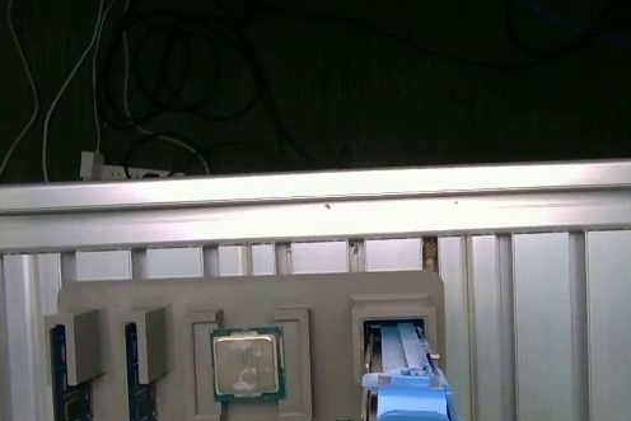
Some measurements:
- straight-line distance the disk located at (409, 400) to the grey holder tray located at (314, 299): 14.5 centimetres
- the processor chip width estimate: 3.7 centimetres
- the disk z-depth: 13.0 centimetres
